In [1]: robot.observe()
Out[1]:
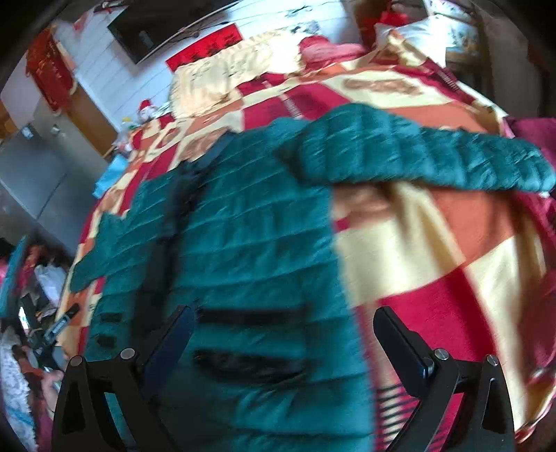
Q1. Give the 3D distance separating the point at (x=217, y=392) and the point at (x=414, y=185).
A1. 31.3cm.

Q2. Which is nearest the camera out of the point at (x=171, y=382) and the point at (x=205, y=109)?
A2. The point at (x=171, y=382).

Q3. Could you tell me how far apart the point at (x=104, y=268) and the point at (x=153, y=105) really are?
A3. 128.3cm.

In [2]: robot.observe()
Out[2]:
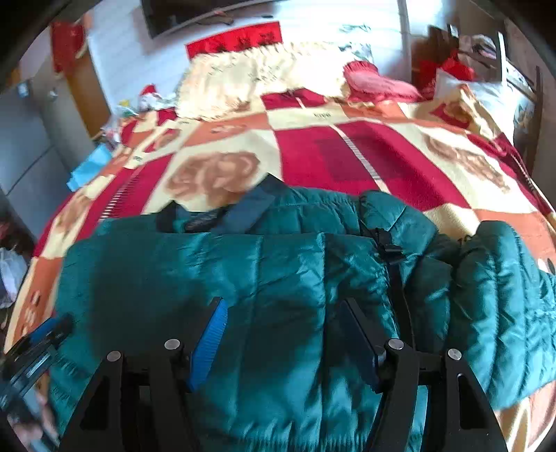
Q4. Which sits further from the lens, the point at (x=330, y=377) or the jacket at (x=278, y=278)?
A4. The jacket at (x=278, y=278).

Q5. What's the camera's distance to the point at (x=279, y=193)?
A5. 22.7cm.

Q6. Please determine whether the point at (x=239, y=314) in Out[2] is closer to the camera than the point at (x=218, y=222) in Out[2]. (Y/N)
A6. Y.

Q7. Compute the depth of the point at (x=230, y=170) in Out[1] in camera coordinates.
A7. 34.9cm.

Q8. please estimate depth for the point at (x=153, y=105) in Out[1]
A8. 103.1cm.

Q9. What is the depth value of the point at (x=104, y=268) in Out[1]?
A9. 38.5cm.

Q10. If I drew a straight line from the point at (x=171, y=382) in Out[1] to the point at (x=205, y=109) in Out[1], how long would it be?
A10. 119.0cm.

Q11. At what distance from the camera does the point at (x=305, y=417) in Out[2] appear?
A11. 10.5cm.

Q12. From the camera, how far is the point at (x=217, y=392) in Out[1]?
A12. 15.8cm.

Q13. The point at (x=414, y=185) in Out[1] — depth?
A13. 22.1cm.

